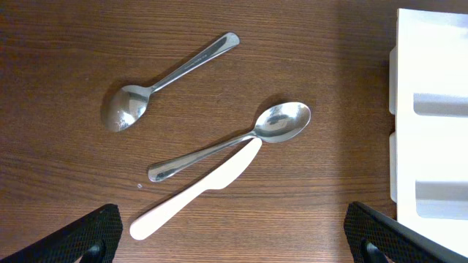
If the spoon at pixel <285, 119> had been mistakenly moved to exactly where the pale plastic knife at pixel <148, 223> is, which way would it need to go back in the image, left or right?
1) left
2) right
-> 2)
If this picture were rotated 90 degrees counterclockwise, which of the pale plastic knife at pixel <148, 223> or the spoon at pixel <285, 119> would be further left?
1) the spoon
2) the pale plastic knife
-> 1)
Which side of the spoon at pixel <285, 119>, right or left in the camera view, faces away from the pale plastic knife at pixel <148, 223>?
1) left
2) right
-> 2)
